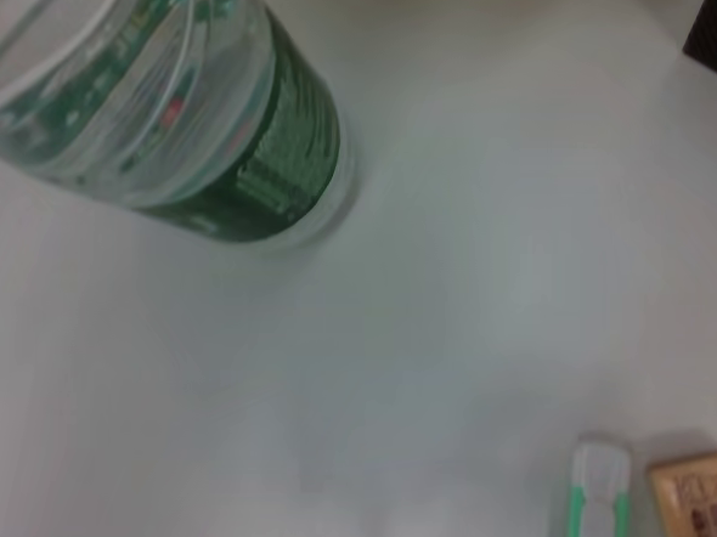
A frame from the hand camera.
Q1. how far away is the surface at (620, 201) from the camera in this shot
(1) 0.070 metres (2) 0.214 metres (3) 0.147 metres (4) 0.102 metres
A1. (2)

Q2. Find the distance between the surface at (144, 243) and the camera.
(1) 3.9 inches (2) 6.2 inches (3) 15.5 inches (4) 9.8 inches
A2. (4)

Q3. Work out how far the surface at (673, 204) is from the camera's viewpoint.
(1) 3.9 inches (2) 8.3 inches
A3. (2)

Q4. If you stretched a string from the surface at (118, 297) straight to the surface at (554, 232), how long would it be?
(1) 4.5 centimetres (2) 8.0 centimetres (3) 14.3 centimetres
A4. (3)

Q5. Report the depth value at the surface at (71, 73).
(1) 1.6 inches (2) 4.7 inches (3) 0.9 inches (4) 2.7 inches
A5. (2)

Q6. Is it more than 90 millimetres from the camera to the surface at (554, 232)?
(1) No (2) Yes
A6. (2)

